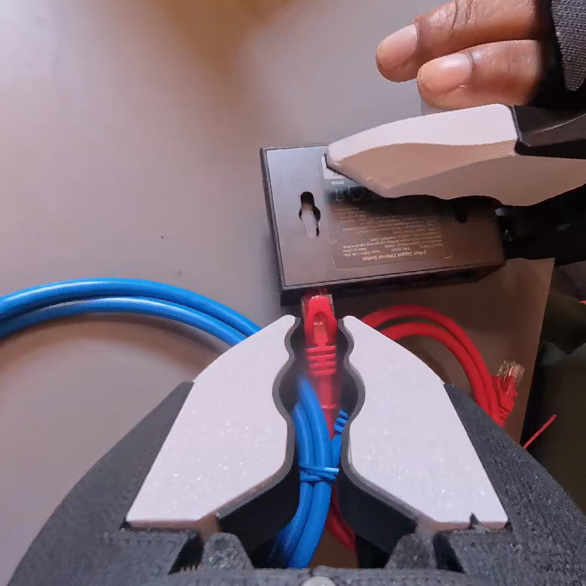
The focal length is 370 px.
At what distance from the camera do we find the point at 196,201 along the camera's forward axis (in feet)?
0.535

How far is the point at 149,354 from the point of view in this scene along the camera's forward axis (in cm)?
14.2

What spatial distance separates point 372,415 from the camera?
0.264ft

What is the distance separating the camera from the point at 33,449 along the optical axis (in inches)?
4.72

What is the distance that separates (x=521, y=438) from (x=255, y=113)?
0.272 metres

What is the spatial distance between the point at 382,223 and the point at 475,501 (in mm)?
98

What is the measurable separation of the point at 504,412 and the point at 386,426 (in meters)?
0.139

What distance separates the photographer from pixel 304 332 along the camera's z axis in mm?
134

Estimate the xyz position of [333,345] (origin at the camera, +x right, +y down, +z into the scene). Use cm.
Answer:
(1.5, 1.9, 13.1)

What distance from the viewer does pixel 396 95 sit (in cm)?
23.4

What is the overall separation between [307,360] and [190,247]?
0.222 feet

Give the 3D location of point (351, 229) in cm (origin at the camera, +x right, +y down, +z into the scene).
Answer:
(2.2, -2.1, 13.4)

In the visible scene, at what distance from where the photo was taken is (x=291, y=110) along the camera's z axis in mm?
195

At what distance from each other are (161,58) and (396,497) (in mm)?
180

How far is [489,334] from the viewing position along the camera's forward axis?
246mm

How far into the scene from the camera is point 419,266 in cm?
13.2

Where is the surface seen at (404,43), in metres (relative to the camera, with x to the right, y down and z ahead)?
(0.039, -0.083, 0.137)
